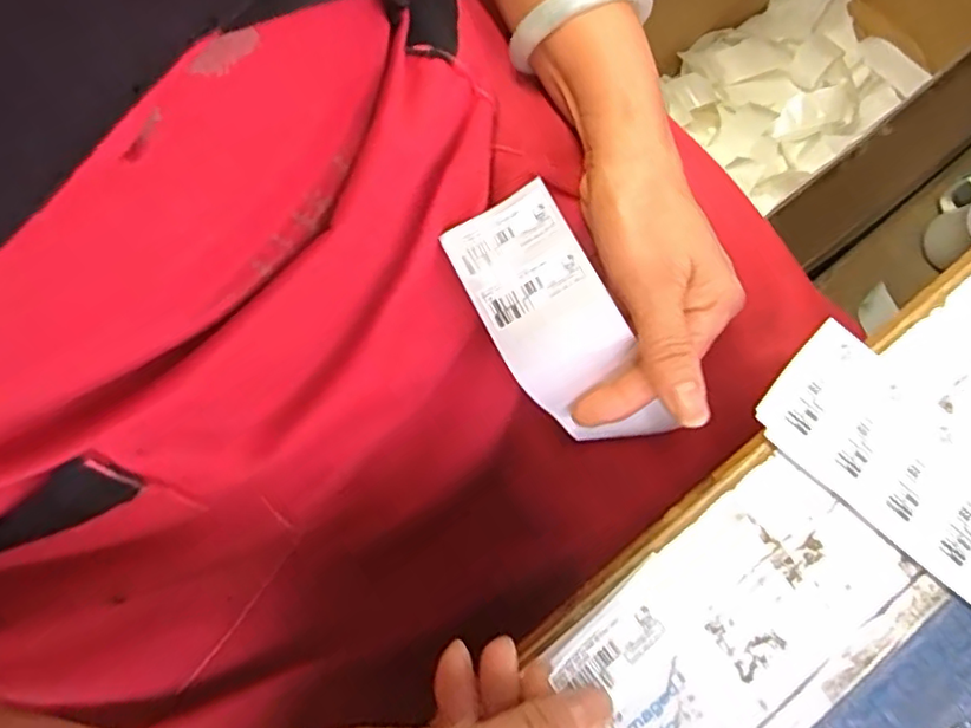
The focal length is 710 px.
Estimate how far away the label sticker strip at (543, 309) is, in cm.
30.7
